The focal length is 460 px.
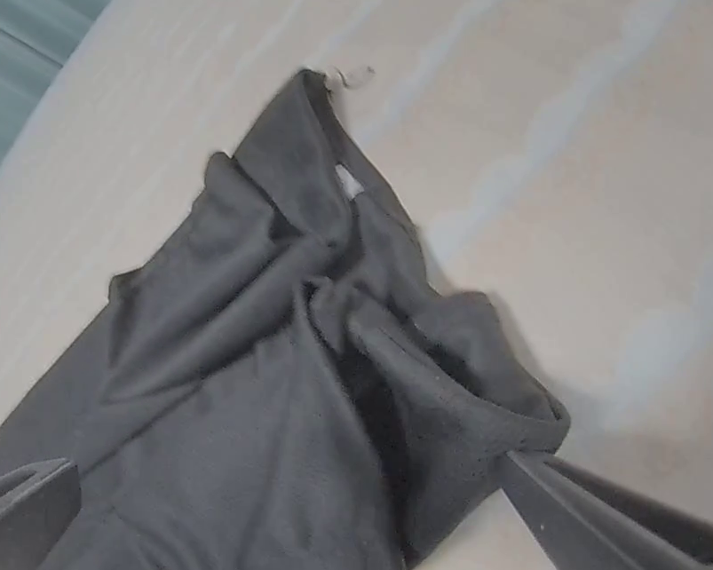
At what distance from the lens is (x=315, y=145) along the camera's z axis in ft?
0.678

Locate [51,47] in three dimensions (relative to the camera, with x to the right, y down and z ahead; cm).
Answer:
(-108.1, -85.0, 129.3)

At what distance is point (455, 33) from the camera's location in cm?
19.6

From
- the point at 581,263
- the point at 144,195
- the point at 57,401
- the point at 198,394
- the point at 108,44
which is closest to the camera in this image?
the point at 581,263

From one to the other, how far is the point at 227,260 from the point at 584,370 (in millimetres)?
152

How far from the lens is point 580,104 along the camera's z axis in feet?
0.489

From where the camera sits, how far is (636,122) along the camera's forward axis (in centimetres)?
13.5

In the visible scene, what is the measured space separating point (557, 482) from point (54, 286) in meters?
0.478

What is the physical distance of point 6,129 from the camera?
1.440 metres

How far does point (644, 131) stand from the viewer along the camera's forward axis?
13.2 centimetres

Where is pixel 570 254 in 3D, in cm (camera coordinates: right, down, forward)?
(6.6, -0.8, 13.8)

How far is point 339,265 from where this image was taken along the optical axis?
0.179m

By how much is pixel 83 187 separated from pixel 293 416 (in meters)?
0.445

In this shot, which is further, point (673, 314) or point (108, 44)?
point (108, 44)

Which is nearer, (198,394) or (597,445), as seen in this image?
(597,445)

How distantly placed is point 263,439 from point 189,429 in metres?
0.057

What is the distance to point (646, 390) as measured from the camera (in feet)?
0.371

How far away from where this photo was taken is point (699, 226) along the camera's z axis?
11.6 cm

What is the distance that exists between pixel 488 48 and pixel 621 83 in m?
0.062

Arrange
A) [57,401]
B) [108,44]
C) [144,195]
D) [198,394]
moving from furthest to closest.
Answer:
[108,44], [144,195], [57,401], [198,394]

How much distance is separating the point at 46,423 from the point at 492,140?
0.353 m

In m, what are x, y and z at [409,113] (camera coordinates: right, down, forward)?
(0.025, -0.075, 0.198)

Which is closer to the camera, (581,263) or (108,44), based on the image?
(581,263)
